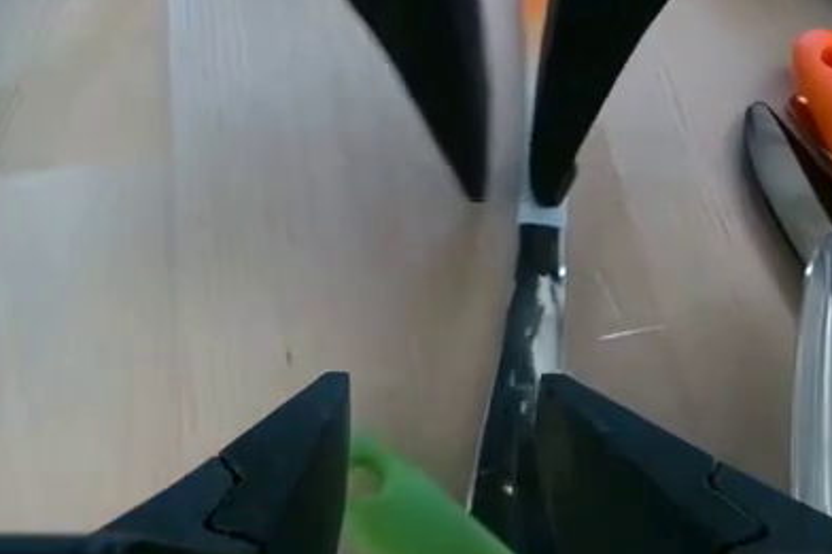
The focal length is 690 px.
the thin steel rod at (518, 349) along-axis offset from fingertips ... 0.8 inches
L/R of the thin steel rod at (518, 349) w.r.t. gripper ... Right
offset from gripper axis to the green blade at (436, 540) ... Left 0.0 inches; down 0.8 inches
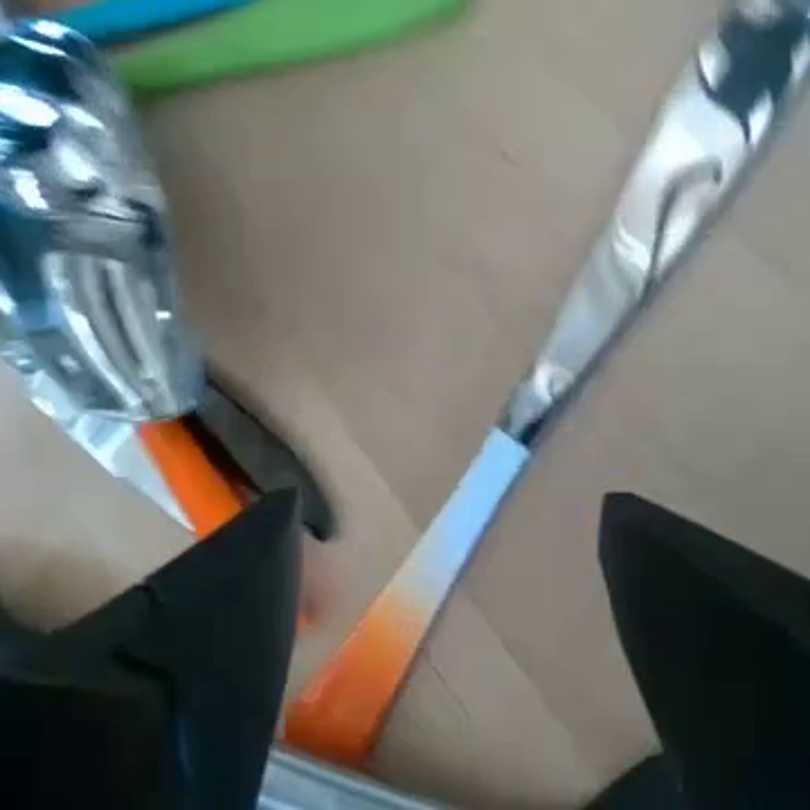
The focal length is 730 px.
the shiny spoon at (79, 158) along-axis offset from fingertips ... 3.8 inches
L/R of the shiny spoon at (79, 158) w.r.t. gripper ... Left
